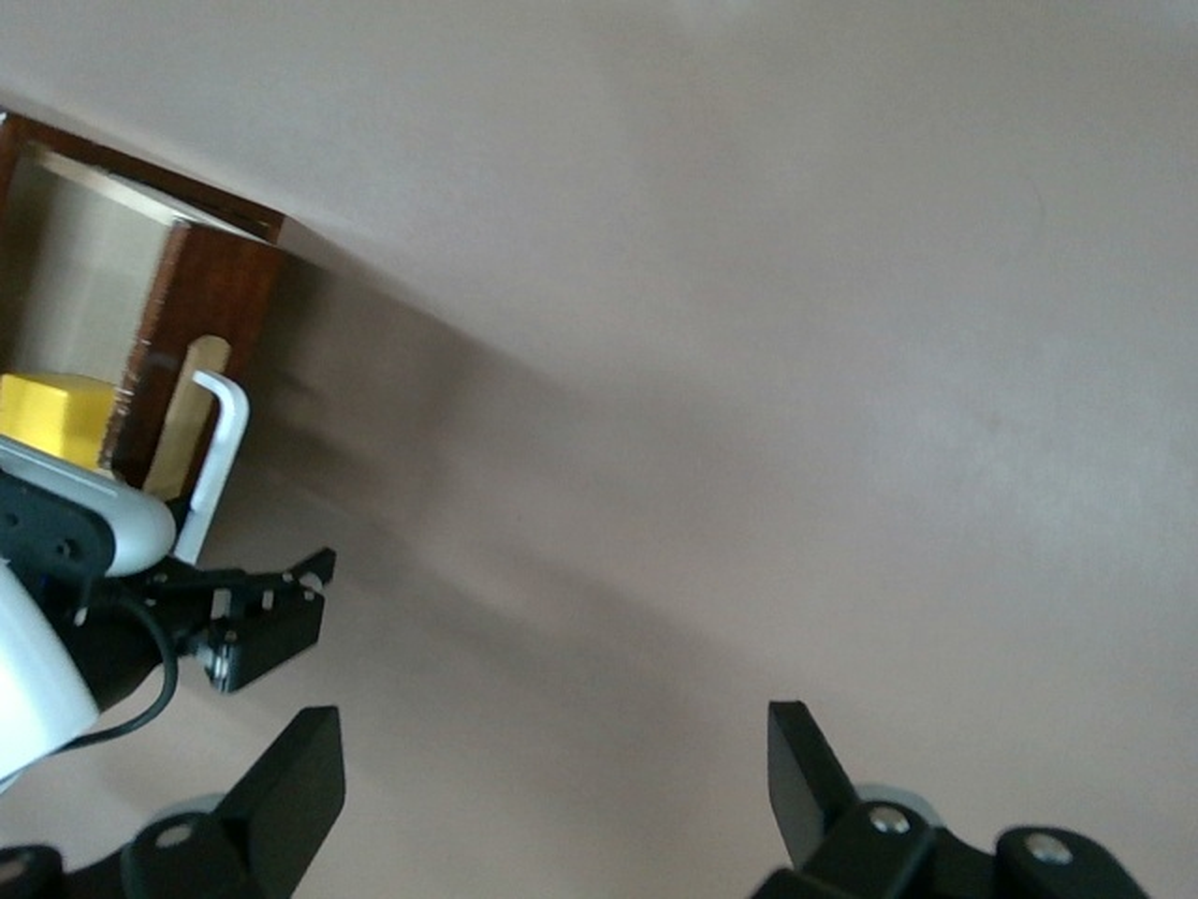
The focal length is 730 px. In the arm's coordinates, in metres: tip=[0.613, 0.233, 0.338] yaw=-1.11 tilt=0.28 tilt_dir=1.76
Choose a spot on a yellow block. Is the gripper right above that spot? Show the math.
Yellow block: at (58, 414)
Going straight down, the gripper lands at: (716, 519)
Gap right in the image ≈ -0.351 m
Gap up in the image ≈ 0.076 m
Image right, in the arm's axes = (cos(yaw), sin(yaw)) = (cos(-1.11), sin(-1.11)) = (0.445, -0.896)
Image up, in the arm's axes = (-sin(yaw), cos(yaw)) = (0.896, 0.445)
Move = gap right · image right + gap up · image up = -0.351 · (0.445, -0.896) + 0.076 · (0.896, 0.445) = (-0.088, 0.348) m
New position = tip + move = (0.613, 0.233) + (-0.088, 0.348) = (0.525, 0.581) m
Length of the move = √((-0.088)² + 0.348²) = 0.359 m
Lined up (within 0.02 m)? 0.359 ≥ 0.02, so no
